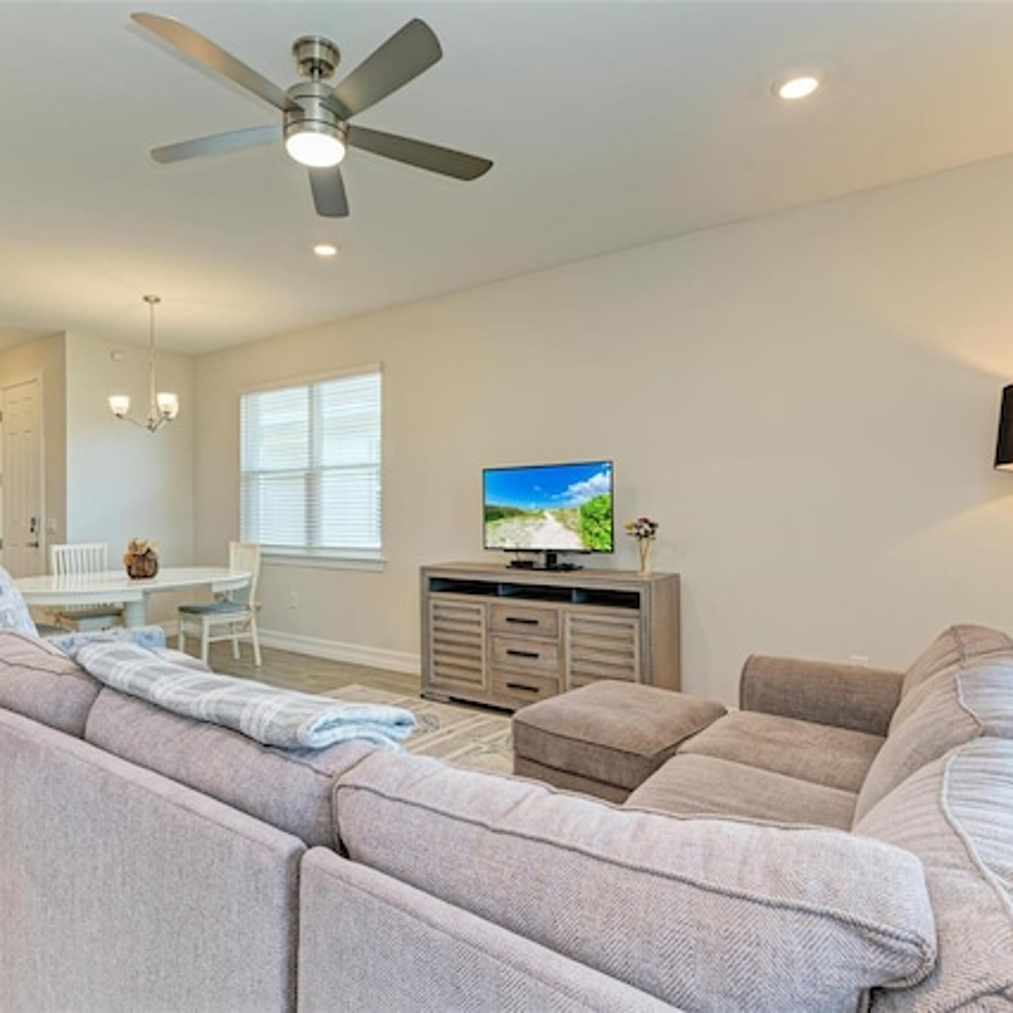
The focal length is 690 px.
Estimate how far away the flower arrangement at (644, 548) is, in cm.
384.9
